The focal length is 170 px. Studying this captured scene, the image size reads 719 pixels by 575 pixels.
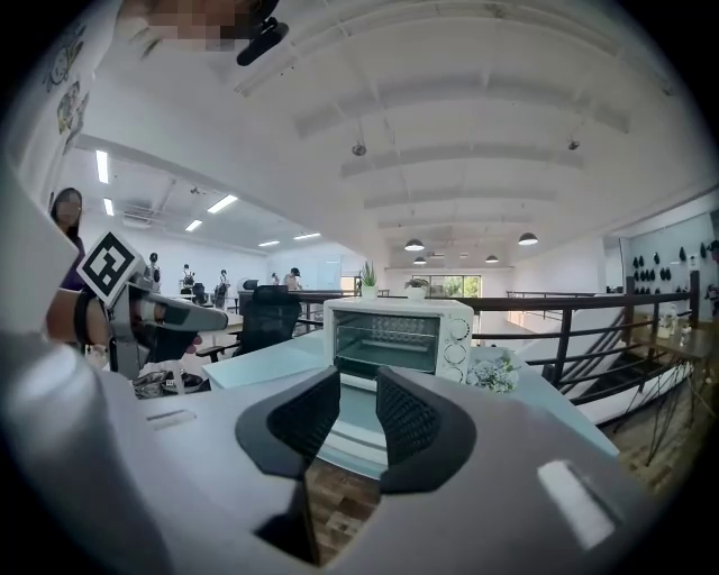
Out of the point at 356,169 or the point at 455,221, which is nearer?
the point at 356,169

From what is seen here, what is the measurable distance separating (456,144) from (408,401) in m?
3.95

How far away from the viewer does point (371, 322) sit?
724 millimetres

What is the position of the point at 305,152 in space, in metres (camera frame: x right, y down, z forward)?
(-0.941, -2.294, 2.425)

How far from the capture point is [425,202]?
13.313ft

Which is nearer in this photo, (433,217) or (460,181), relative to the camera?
(460,181)

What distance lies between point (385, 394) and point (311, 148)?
142.59 inches

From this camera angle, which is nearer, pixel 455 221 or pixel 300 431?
pixel 300 431

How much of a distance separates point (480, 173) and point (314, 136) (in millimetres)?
3496

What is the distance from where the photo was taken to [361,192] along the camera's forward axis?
410.1 centimetres

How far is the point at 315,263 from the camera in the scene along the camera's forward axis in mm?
5798

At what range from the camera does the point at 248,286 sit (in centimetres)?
246.5

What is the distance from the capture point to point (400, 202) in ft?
13.78

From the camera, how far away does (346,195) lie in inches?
151.66

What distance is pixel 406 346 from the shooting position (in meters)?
0.64

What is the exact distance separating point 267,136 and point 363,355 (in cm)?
290.1

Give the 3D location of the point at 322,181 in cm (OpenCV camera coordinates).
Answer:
(-72.5, -205.5, 303.6)
